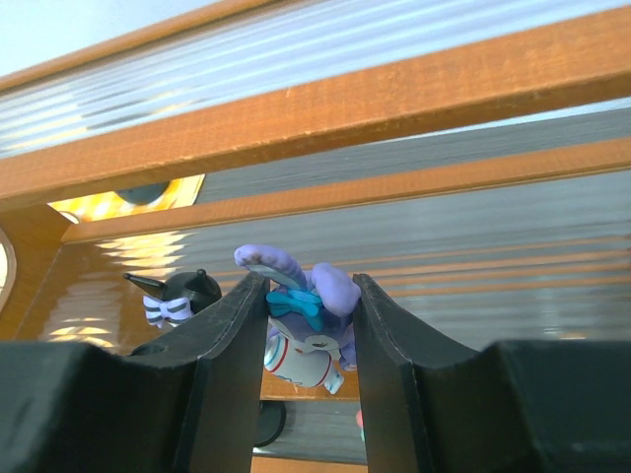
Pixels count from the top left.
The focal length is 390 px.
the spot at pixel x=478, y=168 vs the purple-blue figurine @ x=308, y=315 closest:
the purple-blue figurine @ x=308, y=315
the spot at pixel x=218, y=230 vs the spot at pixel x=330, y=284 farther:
the spot at pixel x=218, y=230
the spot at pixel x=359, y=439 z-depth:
12.4 in
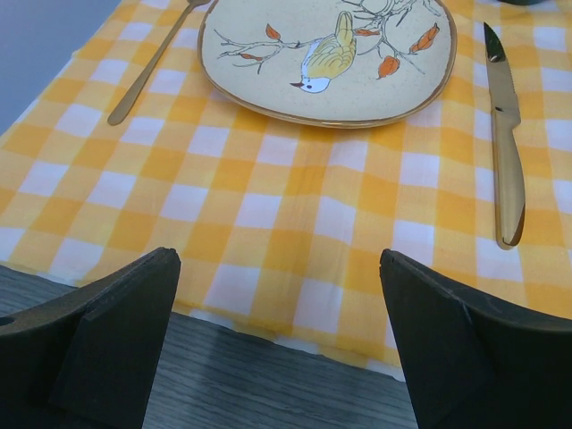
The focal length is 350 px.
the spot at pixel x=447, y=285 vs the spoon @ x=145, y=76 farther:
the spoon @ x=145, y=76
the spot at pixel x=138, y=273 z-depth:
4.4 in
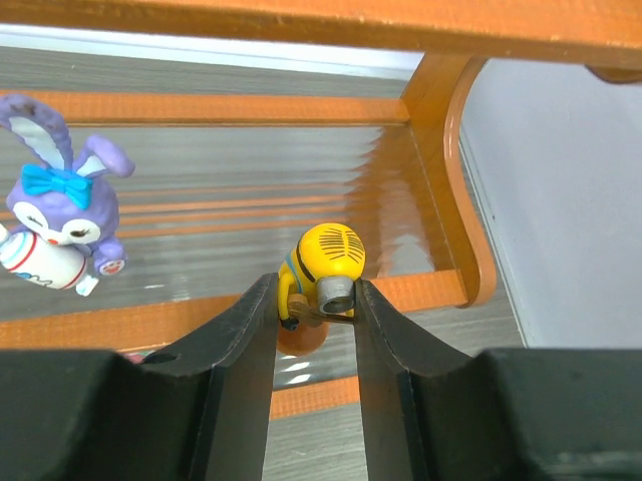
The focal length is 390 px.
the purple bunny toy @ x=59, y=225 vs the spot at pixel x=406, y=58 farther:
the spot at pixel x=406, y=58
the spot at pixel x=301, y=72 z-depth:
19.1 in
